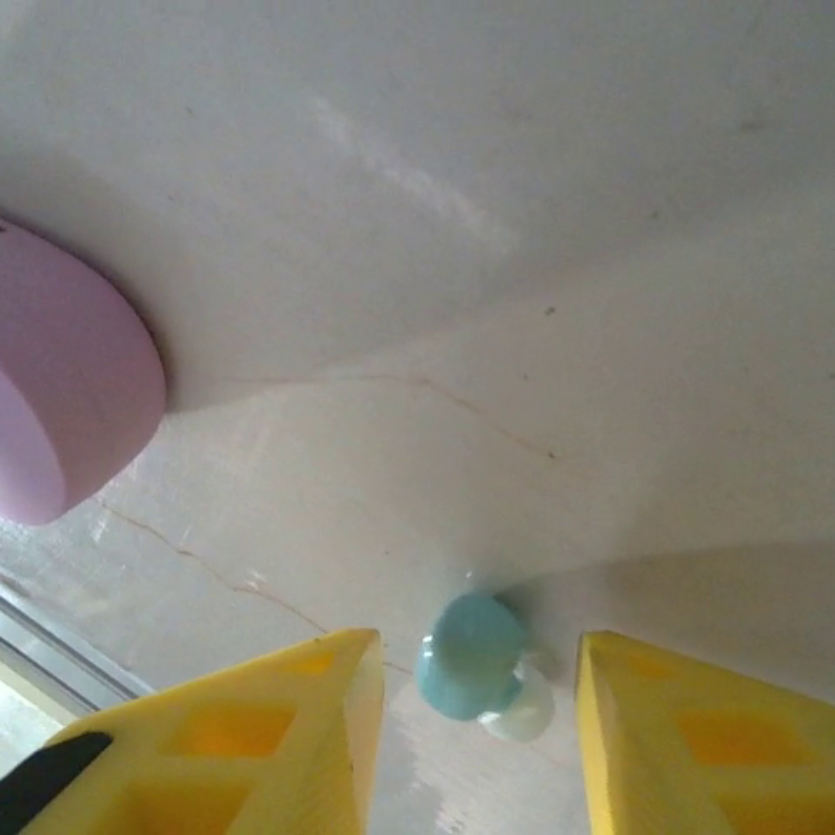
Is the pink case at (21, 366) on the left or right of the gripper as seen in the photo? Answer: left
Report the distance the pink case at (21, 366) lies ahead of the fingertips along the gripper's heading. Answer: 1.0 centimeters
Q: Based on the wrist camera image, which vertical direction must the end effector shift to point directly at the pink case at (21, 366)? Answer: up
